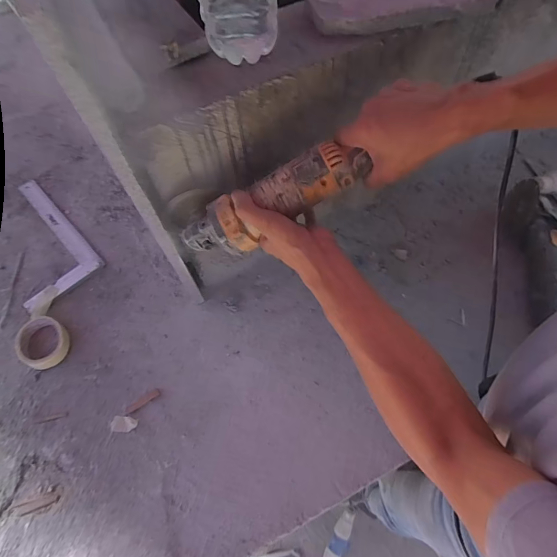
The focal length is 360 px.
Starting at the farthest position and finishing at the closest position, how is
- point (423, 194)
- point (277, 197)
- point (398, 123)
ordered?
1. point (423, 194)
2. point (277, 197)
3. point (398, 123)

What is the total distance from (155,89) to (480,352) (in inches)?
24.99

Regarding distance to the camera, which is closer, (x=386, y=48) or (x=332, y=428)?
(x=386, y=48)

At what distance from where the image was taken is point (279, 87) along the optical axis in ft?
1.473

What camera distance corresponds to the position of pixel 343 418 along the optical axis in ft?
1.949

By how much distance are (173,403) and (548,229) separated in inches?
29.23

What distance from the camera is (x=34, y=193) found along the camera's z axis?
88.6 cm

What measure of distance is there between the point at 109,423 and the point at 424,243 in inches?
27.16

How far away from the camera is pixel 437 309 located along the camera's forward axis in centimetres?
66.9

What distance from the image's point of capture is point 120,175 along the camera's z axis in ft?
1.315

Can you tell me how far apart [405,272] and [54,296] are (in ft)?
2.313

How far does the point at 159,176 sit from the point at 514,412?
0.475 m

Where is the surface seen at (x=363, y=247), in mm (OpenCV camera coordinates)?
(175, -64, 743)

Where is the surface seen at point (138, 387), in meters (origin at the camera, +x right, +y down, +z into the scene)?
(-0.250, 0.194, 0.642)

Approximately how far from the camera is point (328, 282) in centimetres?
40.7

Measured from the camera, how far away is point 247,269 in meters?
0.732

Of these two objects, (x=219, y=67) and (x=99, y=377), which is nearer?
(x=219, y=67)

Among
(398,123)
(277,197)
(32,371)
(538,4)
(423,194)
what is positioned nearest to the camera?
(398,123)

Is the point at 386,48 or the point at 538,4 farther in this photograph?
the point at 538,4

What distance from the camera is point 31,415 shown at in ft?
2.082

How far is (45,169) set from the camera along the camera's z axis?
0.924 metres

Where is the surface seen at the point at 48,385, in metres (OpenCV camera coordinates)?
(-0.418, 0.195, 0.656)

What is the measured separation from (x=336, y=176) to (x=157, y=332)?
1.481ft
